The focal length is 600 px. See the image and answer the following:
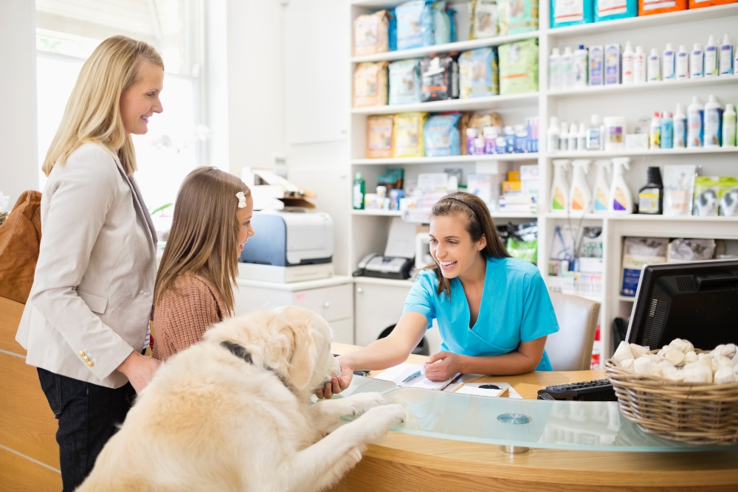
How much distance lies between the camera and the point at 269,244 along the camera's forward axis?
398cm

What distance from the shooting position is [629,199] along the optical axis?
3443 mm

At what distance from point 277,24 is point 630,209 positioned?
304 centimetres

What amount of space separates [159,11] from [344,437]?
402 centimetres

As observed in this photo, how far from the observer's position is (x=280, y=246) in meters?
3.91

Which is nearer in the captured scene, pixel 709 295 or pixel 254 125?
pixel 709 295

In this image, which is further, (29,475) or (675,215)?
(675,215)

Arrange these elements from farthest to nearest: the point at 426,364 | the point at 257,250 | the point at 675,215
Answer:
the point at 257,250 → the point at 675,215 → the point at 426,364

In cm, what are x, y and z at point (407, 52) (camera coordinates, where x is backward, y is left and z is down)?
(-408, -26, -132)

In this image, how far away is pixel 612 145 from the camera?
346 centimetres

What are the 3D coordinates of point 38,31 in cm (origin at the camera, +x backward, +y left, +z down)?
(-362, 200, -129)

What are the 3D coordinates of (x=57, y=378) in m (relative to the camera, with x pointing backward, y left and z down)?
(-1.51, 0.78, 0.33)

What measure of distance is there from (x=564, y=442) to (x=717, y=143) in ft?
8.86

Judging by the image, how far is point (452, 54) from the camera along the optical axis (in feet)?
13.2

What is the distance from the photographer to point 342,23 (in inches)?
178

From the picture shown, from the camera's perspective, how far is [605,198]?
3.57 m

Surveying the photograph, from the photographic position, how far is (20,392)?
7.55 ft

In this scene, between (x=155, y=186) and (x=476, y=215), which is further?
(x=155, y=186)

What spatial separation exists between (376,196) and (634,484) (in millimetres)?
3403

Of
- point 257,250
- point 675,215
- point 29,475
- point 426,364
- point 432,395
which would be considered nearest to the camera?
point 432,395

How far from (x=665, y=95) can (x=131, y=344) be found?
3216mm

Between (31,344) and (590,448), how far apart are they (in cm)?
134

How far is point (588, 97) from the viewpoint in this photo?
3689 millimetres
